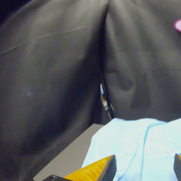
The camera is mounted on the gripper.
Tell me how far into the scene point (176,145) sits, measured from the camera.
15.5 cm, roughly.
Depth estimate for the table near (64,160), please.
22.0 cm or so.
please estimate depth for the light blue shirt near (144,153)
That's 17.1 cm.
How much depth separates point (70,155) from point (128,65)?
The gap is 17.6 cm.
depth of point (157,56)
I'd estimate 35.0 cm.
Tell me the distance from the viewpoint to point (166,22).
Point (166,22) sits about 29.3 cm away.
